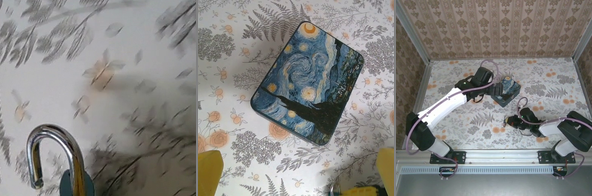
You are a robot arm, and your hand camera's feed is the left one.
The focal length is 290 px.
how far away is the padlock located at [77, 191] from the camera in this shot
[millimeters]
89 millimeters

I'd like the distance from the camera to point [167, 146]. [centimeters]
8.6 centimeters

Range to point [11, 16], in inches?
6.0 inches

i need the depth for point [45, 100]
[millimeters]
132 millimeters

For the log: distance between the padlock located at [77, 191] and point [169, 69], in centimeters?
4.6 centimeters

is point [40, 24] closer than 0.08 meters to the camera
no

